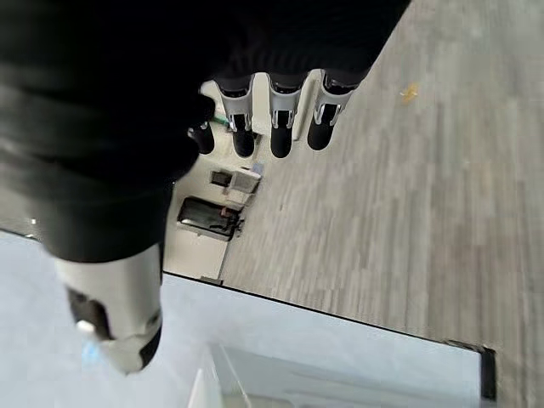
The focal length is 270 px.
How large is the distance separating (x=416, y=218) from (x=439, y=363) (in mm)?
608

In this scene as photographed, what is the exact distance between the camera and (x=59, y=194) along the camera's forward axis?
59 millimetres

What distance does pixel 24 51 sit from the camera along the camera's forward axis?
1.49 inches

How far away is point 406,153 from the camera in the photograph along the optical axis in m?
1.26

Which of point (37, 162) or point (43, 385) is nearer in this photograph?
point (37, 162)

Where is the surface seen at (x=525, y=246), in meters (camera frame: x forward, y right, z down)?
(0.709, 0.713, 0.081)

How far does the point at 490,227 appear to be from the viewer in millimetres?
811

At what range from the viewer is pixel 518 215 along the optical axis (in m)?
0.75

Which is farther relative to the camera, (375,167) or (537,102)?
(375,167)

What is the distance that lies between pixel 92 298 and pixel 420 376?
73.9 centimetres

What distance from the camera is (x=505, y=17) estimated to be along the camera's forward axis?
94.4cm

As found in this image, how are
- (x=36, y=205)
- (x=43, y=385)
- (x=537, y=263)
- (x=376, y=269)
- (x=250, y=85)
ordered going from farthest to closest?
(x=376, y=269), (x=537, y=263), (x=43, y=385), (x=250, y=85), (x=36, y=205)

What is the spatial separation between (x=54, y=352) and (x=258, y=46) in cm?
67.2

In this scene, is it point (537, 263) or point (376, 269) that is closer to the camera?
point (537, 263)

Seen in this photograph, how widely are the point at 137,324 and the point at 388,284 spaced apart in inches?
47.47

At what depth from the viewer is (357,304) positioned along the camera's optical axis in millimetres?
1292

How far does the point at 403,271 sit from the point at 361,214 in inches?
18.00

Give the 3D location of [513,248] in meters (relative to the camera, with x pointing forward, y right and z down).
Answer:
(0.733, 0.702, 0.091)

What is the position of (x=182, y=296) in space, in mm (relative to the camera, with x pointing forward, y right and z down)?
(591, -168, 177)

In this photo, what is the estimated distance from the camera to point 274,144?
6.66 inches

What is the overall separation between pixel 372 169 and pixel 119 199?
63.35 inches

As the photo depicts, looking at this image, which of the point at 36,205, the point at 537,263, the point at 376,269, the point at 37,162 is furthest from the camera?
the point at 376,269

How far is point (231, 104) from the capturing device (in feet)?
0.41
